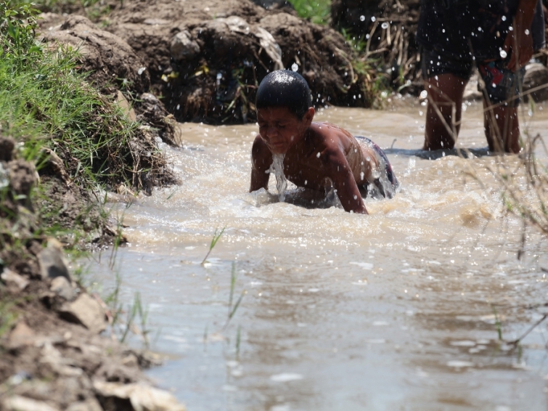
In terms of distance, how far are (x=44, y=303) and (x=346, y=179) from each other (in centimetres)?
430

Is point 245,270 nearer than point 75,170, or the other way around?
point 245,270

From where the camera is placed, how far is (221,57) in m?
14.3

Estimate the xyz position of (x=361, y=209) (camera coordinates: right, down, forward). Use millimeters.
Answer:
(478, 22, 8567)

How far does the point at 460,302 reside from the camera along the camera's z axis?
5651mm

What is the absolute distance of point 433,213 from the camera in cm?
914

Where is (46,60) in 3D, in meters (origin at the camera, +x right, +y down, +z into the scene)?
(-1.35, -0.86, 9.23)

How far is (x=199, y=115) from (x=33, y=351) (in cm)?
1041

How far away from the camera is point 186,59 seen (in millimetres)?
14212

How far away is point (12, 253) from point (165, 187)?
5052 millimetres

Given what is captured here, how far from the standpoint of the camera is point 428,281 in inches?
242

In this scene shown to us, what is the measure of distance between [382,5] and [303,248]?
1175 cm

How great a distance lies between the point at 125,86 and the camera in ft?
35.9

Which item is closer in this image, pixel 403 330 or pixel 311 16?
pixel 403 330

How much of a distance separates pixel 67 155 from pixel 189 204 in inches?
41.2

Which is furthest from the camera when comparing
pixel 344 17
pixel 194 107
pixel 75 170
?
pixel 344 17

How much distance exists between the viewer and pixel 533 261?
653cm

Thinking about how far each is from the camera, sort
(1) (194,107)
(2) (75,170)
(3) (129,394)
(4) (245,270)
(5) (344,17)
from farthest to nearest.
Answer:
(5) (344,17), (1) (194,107), (2) (75,170), (4) (245,270), (3) (129,394)

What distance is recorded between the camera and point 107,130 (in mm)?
9234

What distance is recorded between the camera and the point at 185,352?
184 inches

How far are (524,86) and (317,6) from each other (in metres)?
4.25

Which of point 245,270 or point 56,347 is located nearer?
point 56,347

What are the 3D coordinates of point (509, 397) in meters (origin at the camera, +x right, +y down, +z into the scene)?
(0.63, 0.51, 4.19)
